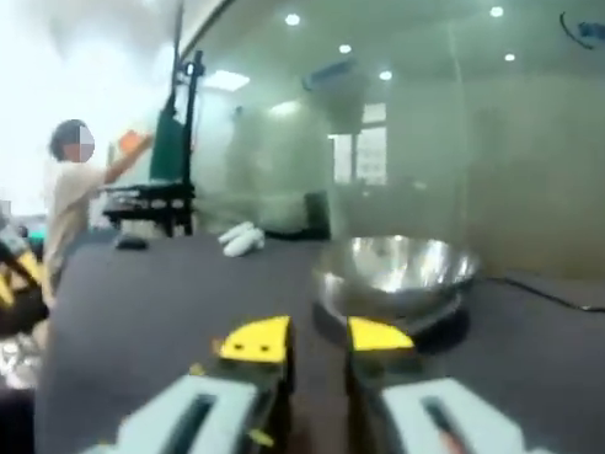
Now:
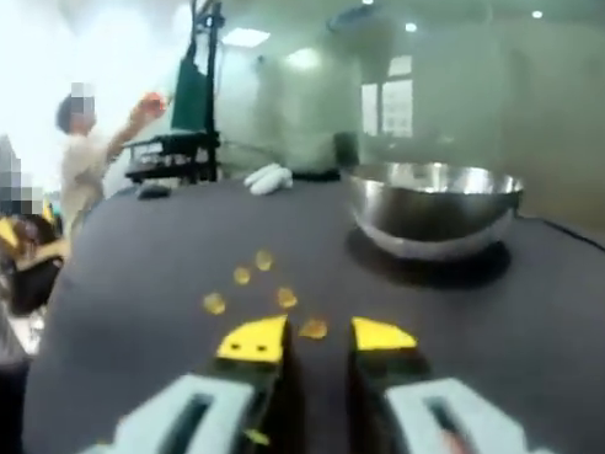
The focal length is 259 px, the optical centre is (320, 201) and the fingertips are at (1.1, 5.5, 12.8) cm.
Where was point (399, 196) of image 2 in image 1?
[360, 277]
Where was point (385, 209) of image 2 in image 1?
[345, 291]
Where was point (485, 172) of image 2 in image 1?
[444, 247]
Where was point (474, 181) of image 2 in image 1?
[431, 260]
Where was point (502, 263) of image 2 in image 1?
[465, 327]
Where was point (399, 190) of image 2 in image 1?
[360, 271]
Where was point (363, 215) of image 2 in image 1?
[322, 298]
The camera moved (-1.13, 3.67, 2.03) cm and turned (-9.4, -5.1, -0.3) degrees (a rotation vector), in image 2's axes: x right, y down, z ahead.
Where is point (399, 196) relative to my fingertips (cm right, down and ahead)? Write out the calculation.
Same point in image 1: (360, 277)
Lens distortion: too large to triangulate
Depth ~ 18.9 cm
Right of the camera = (x - centre x) * depth / focal length = (399 - 320) * 18.9 / 259 = 5.8 cm
Down from the camera = (y - centre y) * depth / focal length = (196 - 201) * 18.9 / 259 = -0.4 cm
Offset = (right, down, depth) - fingertips = (5.8, -0.4, 18.9) - (1.1, 5.5, 12.8) = (4.7, -5.9, 6.1) cm
Is that point where the fingertips would close? no
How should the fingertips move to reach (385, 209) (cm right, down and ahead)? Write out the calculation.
Same point in image 1: (345, 291)
Lens distortion: too large to triangulate
Depth ~ 20.3 cm
Right of the camera = (x - centre x) * depth / focal length = (385 - 320) * 20.3 / 259 = 5.1 cm
Down from the camera = (y - centre y) * depth / focal length = (209 - 201) * 20.3 / 259 = 0.6 cm
Offset = (right, down, depth) - fingertips = (5.1, 0.6, 20.3) - (1.1, 5.5, 12.8) = (4.0, -4.9, 7.5) cm
Is that point where the fingertips would close? no
